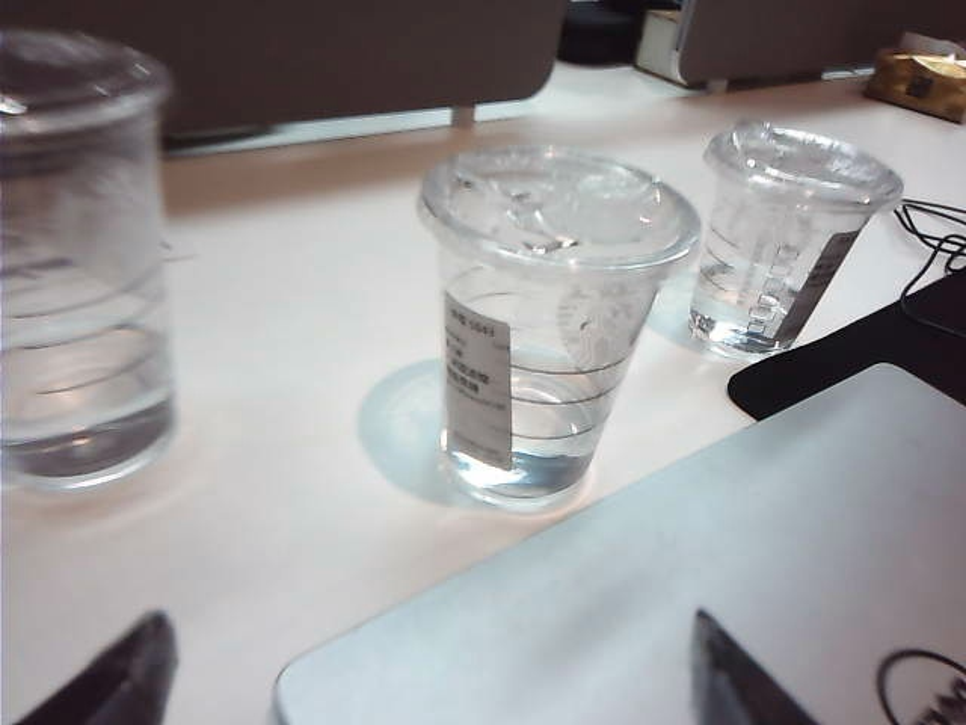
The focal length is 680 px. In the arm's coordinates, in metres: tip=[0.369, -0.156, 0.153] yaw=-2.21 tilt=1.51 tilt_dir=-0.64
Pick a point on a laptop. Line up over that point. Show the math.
Laptop: at (725, 574)
Going straight down, the gripper lands: below the image
Gap right in the image ≈ 0.094 m
Gap up in the image ≈ 0.103 m
Image right, in the arm's axes = (cos(yaw), sin(yaw)) = (cos(-2.21), sin(-2.21)) = (-0.597, -0.803)
Image up, in the arm's axes = (-sin(yaw), cos(yaw)) = (0.803, -0.597)
Move = gap right × image right + gap up × image up = 0.094 × (-0.597, -0.803) + 0.103 × (0.803, -0.597) = (0.027, -0.137) m
Goal = tip + move = (0.369, -0.156) + (0.027, -0.137) = (0.396, -0.293) m
Length of the move = √(0.027² + (-0.137)²) = 0.140 m
Lined up to begin with (within 0.02 m)? 0.140 ≥ 0.02, so no
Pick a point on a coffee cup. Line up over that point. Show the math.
Coffee cup: at (553, 325)
Going straight down, the gripper lands: below the image
Gap right in the image ≈ 0.027 m
Gap up in the image ≈ 0.130 m
Image right, in the arm's axes = (cos(yaw), sin(yaw)) = (cos(-2.21), sin(-2.21)) = (-0.597, -0.803)
Image up, in the arm's axes = (-sin(yaw), cos(yaw)) = (0.803, -0.597)
Move = gap right × image right + gap up × image up = 0.027 × (-0.597, -0.803) + 0.130 × (0.803, -0.597) = (0.088, -0.099) m
Goal = tip + move = (0.369, -0.156) + (0.088, -0.099) = (0.457, -0.255) m
Length of the move = √(0.088² + (-0.099)²) = 0.132 m
Lined up to begin with (within 0.02 m)? 0.132 ≥ 0.02, so no
